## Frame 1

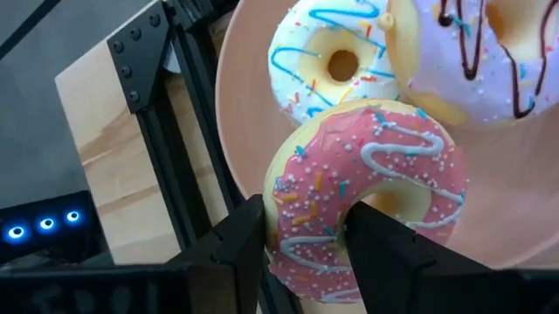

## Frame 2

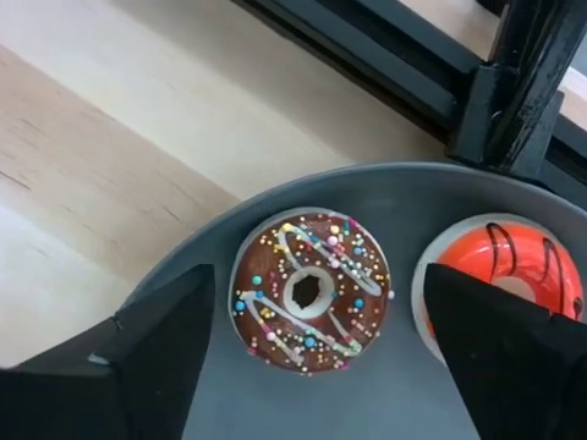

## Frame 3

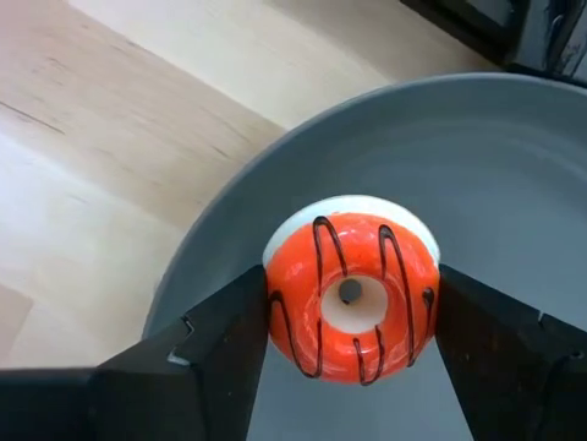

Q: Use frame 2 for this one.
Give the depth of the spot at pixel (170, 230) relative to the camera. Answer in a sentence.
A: Measured from the camera, the spot at pixel (170, 230) is 13.1cm away.
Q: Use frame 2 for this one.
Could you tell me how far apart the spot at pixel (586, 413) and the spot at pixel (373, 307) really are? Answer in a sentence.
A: Measured in 3D, the distance from the spot at pixel (586, 413) to the spot at pixel (373, 307) is 5.7cm.
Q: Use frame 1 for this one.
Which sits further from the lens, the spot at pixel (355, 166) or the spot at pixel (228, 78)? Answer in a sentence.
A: Between the spot at pixel (228, 78) and the spot at pixel (355, 166), the one lying at greater depth is the spot at pixel (228, 78).
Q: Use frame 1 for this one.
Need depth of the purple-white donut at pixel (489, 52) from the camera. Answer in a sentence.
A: Seen from the camera, the purple-white donut at pixel (489, 52) lies at a depth of 10.0cm.
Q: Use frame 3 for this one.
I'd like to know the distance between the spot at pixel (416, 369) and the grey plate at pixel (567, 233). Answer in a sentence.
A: The spot at pixel (416, 369) and the grey plate at pixel (567, 233) sit about 6.8cm from each other.
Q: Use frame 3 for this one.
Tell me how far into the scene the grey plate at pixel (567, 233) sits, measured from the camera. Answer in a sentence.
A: The camera is separated from the grey plate at pixel (567, 233) by 12.6cm.
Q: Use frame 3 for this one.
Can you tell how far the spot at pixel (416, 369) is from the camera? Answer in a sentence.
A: Measured from the camera, the spot at pixel (416, 369) is 13.3cm away.
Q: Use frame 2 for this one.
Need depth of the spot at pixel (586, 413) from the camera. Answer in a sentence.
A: The image puts the spot at pixel (586, 413) at a depth of 5.8cm.
